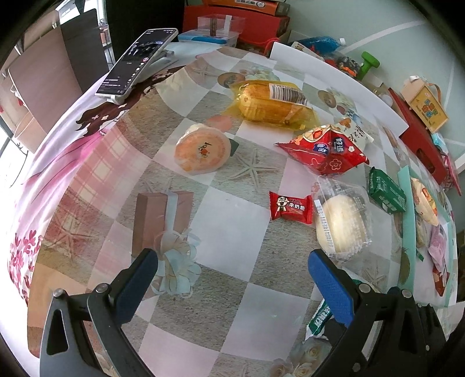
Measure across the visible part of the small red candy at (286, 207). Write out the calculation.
Real span ≈ 3.7 cm
Endpoints: (269, 206), (313, 210)
Span in pixels = √((313 - 269)² + (210 - 206)²) = 44 px
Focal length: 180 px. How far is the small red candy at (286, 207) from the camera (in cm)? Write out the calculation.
Distance from the camera = focal length · real span / span in pixels = 180 · 3.7 / 44 = 15.1 cm
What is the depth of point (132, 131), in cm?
13.8
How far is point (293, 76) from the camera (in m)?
0.254
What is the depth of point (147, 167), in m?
0.147
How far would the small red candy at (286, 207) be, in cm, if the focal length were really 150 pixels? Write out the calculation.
Distance from the camera = focal length · real span / span in pixels = 150 · 3.7 / 44 = 12.6 cm
